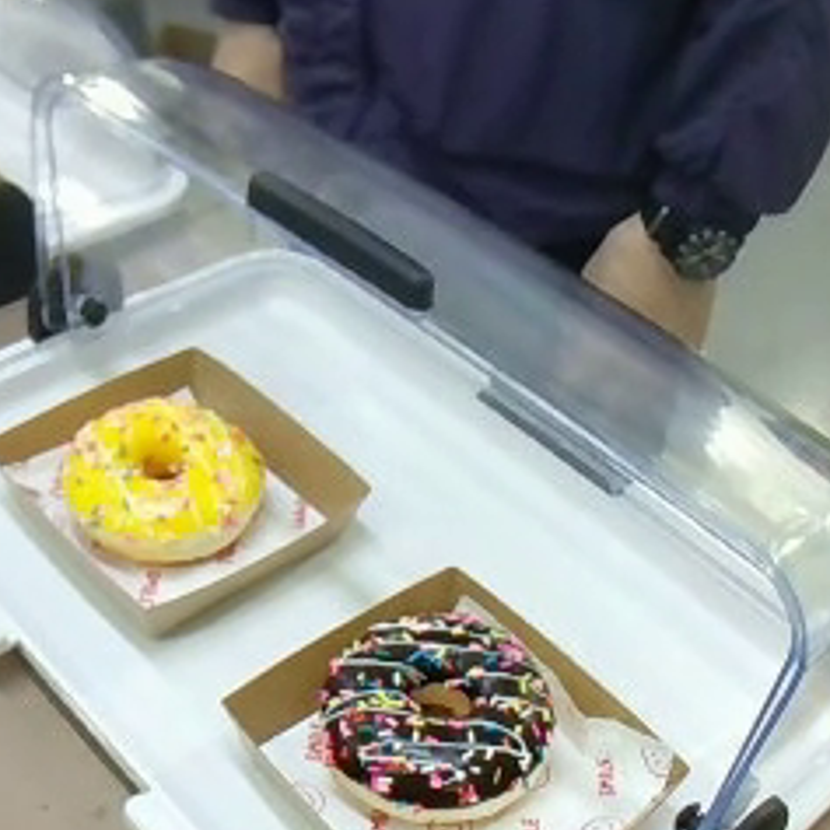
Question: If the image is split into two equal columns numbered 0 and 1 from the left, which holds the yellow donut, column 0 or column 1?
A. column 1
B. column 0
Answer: B. column 0

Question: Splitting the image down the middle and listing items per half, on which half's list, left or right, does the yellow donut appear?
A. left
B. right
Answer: A. left

